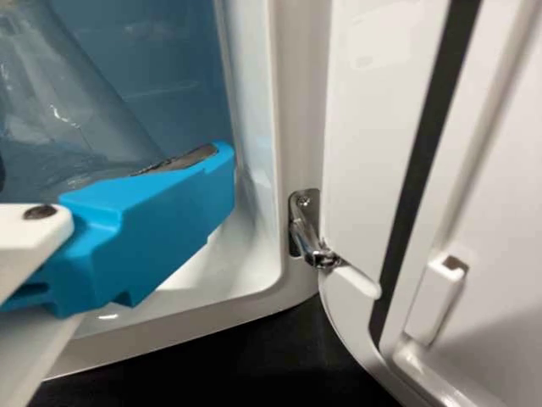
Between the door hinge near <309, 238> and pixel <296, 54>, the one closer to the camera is pixel <296, 54>.
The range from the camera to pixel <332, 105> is 10.1cm.
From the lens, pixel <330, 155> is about 11.1cm away.
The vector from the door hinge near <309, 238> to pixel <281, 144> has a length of 3.9cm.
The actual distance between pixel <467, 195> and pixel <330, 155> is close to 3.9cm.
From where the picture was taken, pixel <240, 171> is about 20.5cm away.
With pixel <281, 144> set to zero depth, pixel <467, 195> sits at -3.5cm.
